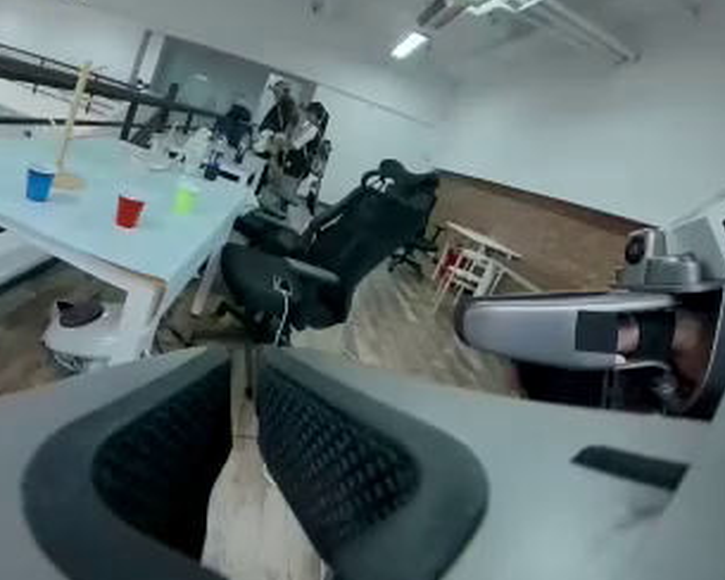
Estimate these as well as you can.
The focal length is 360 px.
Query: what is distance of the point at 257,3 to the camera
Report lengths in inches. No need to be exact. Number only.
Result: 174
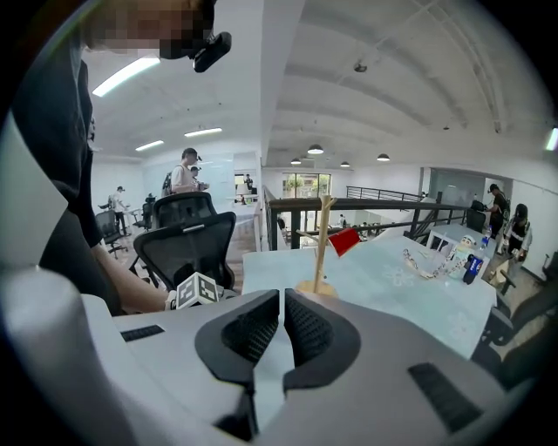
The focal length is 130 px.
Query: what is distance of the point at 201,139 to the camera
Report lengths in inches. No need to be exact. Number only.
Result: 149
